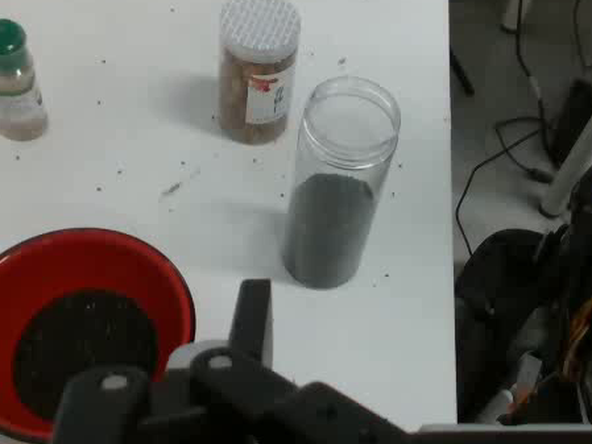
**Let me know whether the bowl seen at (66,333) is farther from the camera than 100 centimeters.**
no

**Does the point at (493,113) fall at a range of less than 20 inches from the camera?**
no

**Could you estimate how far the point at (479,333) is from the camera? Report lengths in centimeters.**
108.0

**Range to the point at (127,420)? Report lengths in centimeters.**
12.0

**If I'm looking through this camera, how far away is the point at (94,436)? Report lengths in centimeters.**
11.5

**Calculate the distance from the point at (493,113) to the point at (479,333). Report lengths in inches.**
22.4

